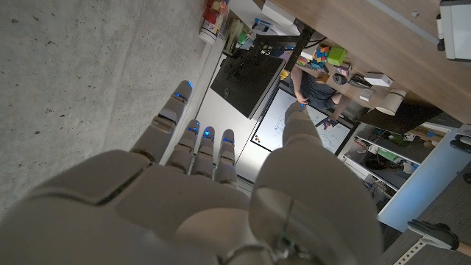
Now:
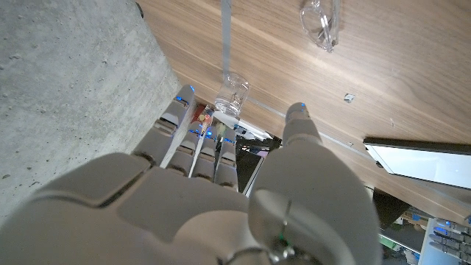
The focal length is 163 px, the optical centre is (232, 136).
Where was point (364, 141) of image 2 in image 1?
[442, 2]
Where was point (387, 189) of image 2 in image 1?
[426, 92]
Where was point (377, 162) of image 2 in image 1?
[441, 41]
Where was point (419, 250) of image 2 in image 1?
[419, 162]
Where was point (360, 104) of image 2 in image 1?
out of view
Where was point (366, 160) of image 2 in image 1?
[422, 45]
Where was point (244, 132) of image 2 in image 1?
[266, 28]
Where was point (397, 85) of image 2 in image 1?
out of view
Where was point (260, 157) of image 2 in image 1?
[281, 61]
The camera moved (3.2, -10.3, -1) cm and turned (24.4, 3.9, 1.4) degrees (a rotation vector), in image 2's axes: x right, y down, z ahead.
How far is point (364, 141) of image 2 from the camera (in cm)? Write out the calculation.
In image 1: (442, 2)
Lens distortion: small, but non-square pixels can throw off triangulation
Depth by eye ≈ 41.7 cm
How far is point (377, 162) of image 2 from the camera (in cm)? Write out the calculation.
In image 1: (441, 41)
Lens distortion: small, but non-square pixels can throw off triangulation
Depth by eye ≈ 48.2 cm
